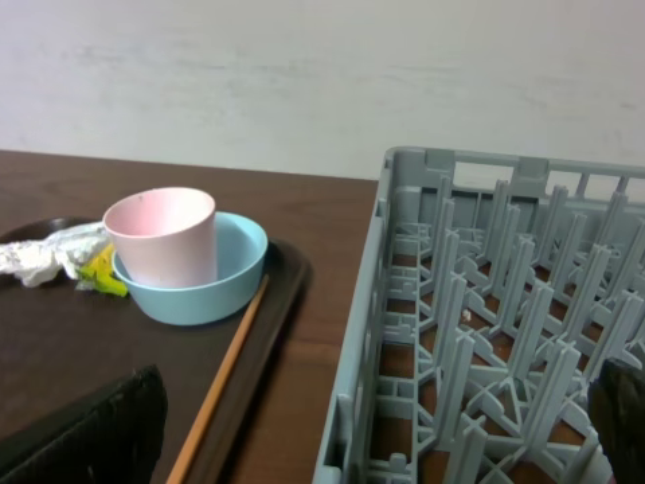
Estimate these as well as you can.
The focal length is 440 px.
(1) Select the object farther from the gripper's fingertips: the stick at x=208, y=405 or the bowl at x=184, y=307.
Solution: the bowl
(2) As seen in the frame, on which horizontal side of the fingertips is the cup at x=157, y=223?
Solution: left
(3) To place the bowl at x=184, y=307 at the cup at x=157, y=223, would a person move it down or up in the picture?
Solution: up
